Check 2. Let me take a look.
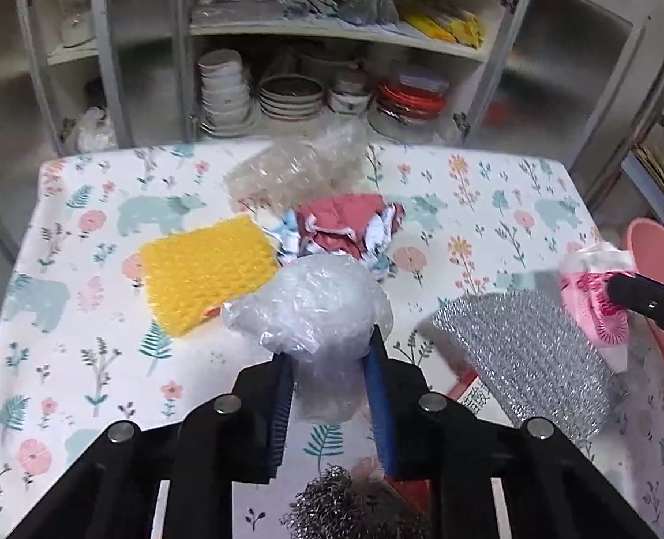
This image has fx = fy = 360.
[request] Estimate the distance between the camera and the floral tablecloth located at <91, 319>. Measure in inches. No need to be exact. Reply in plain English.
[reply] Along the camera's viewing axis, the floral tablecloth located at <91, 319> is 7 inches out.
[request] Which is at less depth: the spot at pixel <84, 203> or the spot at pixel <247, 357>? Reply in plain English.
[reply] For the spot at pixel <84, 203> versus the spot at pixel <247, 357>, closer to the camera is the spot at pixel <247, 357>.
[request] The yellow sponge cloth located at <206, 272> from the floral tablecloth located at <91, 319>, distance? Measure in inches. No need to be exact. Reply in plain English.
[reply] Between the yellow sponge cloth located at <206, 272> and the floral tablecloth located at <91, 319>, the distance is 3 inches.
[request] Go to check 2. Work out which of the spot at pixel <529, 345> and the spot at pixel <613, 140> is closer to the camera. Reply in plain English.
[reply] Comparing the spot at pixel <529, 345> with the spot at pixel <613, 140>, the nearer to the camera is the spot at pixel <529, 345>.
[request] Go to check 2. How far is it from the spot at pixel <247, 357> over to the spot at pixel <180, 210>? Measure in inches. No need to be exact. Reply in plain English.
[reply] The real-world distance between the spot at pixel <247, 357> and the spot at pixel <180, 210> is approximately 5 inches.
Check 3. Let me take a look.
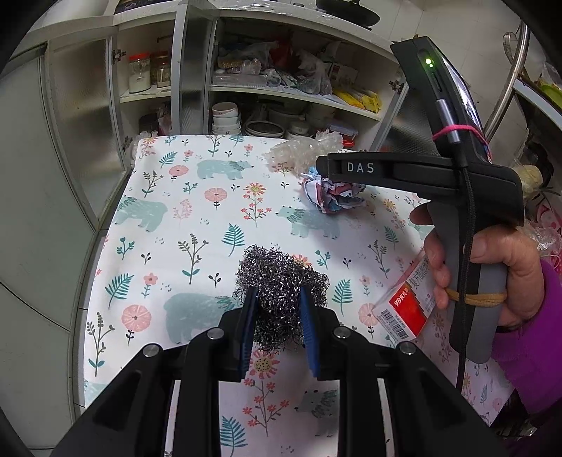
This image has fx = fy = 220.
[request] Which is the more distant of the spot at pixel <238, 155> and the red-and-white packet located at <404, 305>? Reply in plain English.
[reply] Out of the spot at pixel <238, 155> and the red-and-white packet located at <404, 305>, the one further from the camera is the spot at pixel <238, 155>.
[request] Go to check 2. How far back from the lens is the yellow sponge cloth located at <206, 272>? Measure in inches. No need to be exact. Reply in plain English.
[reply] The estimated depth of the yellow sponge cloth located at <206, 272> from the camera is 7 inches.
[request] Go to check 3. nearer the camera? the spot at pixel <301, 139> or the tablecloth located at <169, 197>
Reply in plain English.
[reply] Of the tablecloth located at <169, 197> and the spot at pixel <301, 139>, the one nearer the lens is the tablecloth located at <169, 197>.
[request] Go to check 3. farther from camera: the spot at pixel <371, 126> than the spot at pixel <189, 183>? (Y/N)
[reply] Y
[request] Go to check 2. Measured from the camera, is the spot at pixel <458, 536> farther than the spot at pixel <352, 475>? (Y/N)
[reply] N
